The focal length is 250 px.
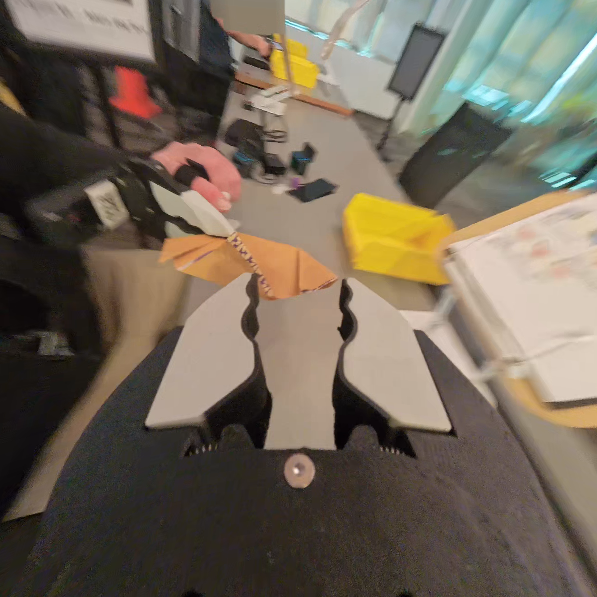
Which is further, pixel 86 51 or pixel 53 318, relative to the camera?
pixel 86 51

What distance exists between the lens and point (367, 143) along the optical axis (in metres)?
1.40

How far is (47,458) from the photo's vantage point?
29.8 cm

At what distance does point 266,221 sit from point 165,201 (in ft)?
1.56

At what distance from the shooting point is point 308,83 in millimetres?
1681

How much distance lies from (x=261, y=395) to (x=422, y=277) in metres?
0.69

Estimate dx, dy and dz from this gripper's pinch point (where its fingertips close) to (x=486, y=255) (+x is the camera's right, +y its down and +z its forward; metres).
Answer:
(0.320, -0.063, 0.283)

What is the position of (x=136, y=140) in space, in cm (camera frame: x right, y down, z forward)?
(-133.8, -131.2, 207.5)

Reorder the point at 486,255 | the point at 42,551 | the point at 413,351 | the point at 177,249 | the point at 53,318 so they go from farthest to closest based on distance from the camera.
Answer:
the point at 486,255, the point at 53,318, the point at 177,249, the point at 413,351, the point at 42,551

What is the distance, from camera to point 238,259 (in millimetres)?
206

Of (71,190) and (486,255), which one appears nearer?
(71,190)

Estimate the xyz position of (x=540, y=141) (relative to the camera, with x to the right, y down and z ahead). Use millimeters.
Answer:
(4123, -2670, 4272)

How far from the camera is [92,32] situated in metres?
0.44

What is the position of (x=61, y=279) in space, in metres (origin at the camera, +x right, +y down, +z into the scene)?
(-0.293, -0.024, 0.310)

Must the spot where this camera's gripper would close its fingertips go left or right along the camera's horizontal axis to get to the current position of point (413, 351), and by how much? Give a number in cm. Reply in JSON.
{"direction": "right", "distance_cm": 3.7}

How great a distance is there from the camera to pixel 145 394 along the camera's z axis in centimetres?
6.7

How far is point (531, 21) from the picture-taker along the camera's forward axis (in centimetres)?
362.8

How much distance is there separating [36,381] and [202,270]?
23.1 cm

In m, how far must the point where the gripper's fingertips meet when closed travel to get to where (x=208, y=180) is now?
0.18

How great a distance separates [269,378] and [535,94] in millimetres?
6602

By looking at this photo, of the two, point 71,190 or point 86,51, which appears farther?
point 86,51

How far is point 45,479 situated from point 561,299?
2.250ft

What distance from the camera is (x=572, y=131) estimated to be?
3.96 metres

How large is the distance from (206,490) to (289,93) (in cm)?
154.0

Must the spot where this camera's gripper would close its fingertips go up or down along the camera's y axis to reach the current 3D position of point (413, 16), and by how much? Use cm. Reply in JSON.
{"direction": "up", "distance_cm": 420.2}

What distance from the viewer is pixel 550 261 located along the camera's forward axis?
373 millimetres

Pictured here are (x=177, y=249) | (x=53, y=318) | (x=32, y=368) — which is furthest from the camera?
(x=53, y=318)
